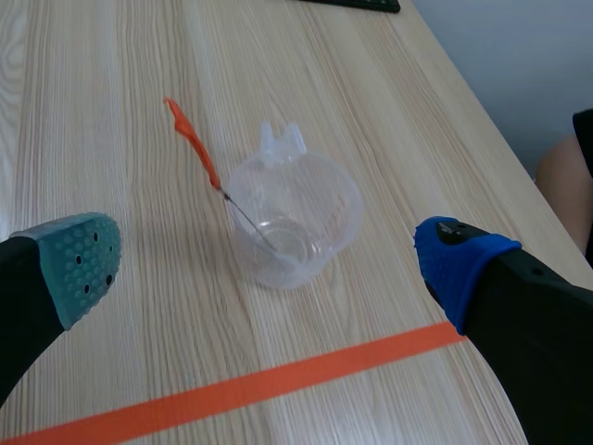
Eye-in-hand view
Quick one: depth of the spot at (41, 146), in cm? 31.6
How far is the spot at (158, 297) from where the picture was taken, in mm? 279
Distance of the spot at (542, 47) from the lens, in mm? 658
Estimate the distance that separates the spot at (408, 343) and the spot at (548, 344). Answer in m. 0.262
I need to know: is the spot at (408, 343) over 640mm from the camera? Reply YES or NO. NO
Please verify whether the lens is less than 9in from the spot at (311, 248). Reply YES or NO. NO
